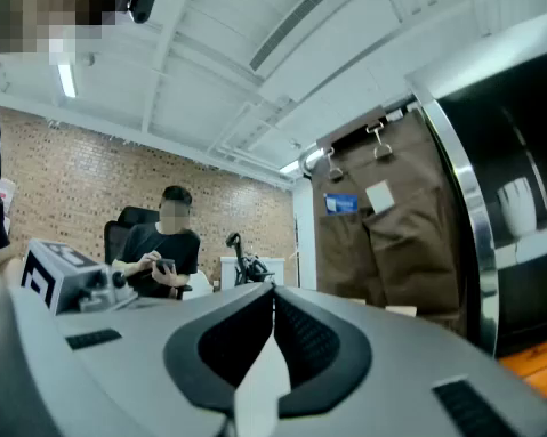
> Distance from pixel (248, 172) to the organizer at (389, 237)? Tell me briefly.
About 3.66 meters.
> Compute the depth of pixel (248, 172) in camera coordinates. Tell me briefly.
It's about 3.65 meters away.
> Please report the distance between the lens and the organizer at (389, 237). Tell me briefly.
About 0.21 meters from the camera.
